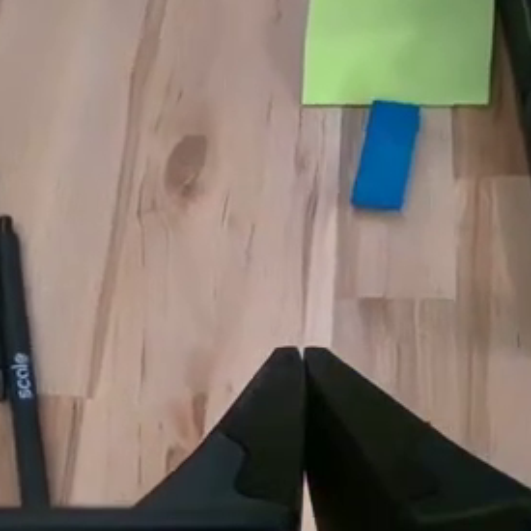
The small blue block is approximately 18 millimeters in width.
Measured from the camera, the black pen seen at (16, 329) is 246 millimeters away.
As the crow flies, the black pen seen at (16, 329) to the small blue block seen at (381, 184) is 152 millimeters.
